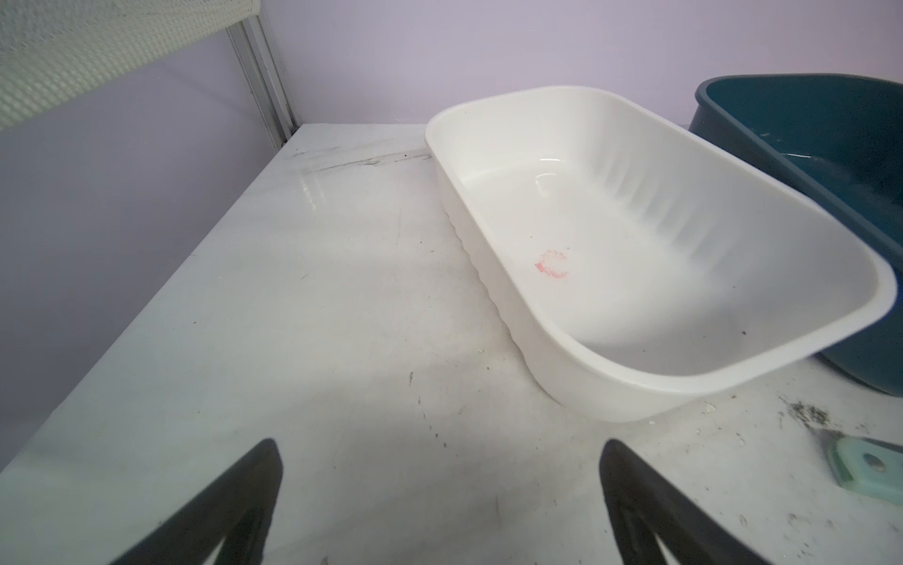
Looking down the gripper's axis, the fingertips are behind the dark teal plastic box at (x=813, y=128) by 22.8 cm.
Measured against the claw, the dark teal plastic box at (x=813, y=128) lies right.
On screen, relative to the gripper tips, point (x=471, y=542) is lower.
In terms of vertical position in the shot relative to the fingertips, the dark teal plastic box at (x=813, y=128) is further up.
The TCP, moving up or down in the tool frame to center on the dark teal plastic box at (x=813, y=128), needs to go 7.4 cm up.
